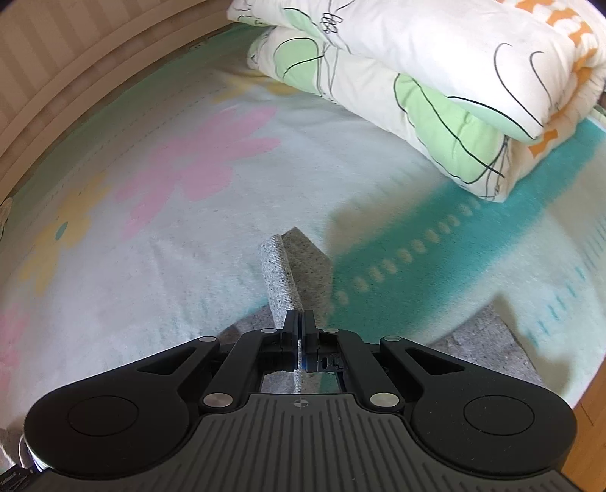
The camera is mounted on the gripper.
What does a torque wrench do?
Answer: It tightens a bolt or nut to a set amount of torque.
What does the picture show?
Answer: A black gripper is reaching toward grey fabric on a flower-patterned bed, with folded patterned bedding nearby.
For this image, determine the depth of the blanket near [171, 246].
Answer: Approx. 0.304m.
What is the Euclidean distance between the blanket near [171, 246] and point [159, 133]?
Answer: Approx. 0.346m.
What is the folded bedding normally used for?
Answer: It is normally used to cover someone and keep them warm in bed.
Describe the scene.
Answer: A black gripper is over a bed covered with a pale sheet that has pink and yellow flowers and a teal band. A piece of speckled grey fabric lies partly behind the gripper, and a folded white bedding item with green and orange patterns sits at the upper right. A curved, striped beige surface is at the upper left, and a bit of wooden floor shows at the lower right.
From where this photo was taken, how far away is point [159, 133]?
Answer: Approx. 0.504m.
